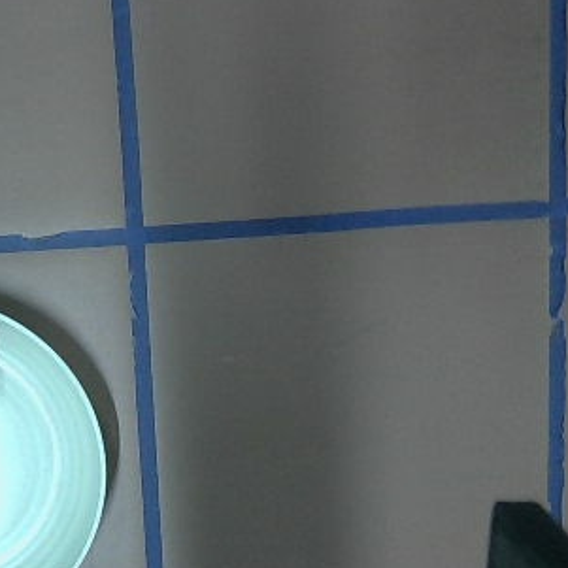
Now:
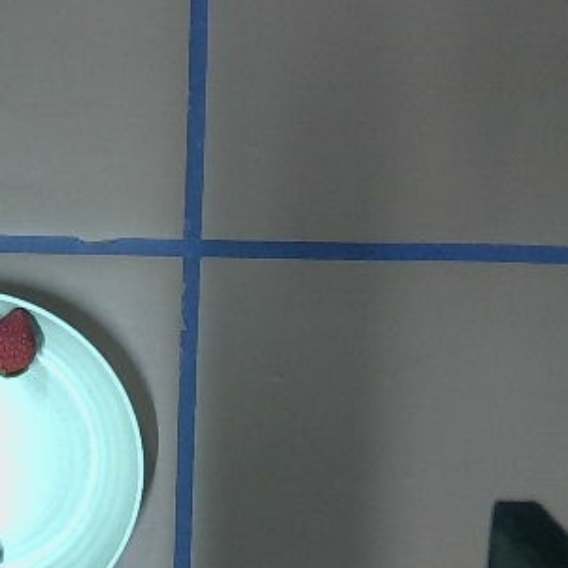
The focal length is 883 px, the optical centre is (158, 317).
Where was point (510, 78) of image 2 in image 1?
[434, 41]
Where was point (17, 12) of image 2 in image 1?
out of view
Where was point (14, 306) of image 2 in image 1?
out of view
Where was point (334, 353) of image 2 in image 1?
[285, 328]
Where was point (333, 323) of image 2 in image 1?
[281, 299]
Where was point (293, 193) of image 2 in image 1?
[230, 173]
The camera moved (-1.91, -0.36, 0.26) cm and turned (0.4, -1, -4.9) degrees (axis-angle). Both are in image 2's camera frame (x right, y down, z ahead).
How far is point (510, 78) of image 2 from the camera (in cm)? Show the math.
Same point in image 1: (434, 41)
Lens distortion: small
Without the rotation = (434, 41) rotated by (-0.4, 1, 4.9) degrees = (473, 71)
Shift in x = 473 - 510 = -37 px
Pixels from centre = 473 - 158 = 315 px
Depth = (focal length * move right - pixels from centre * move ahead) / shift = (883 * (-1.91) - 315 * 0.26) / (-37) = (-1686.53 - 81.9) / (-37) = -1768.43 / (-37) = 47.8 cm
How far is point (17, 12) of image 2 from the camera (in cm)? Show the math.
Same point in image 1: out of view, so can't triangulate
Depth ≈ 47.7 cm
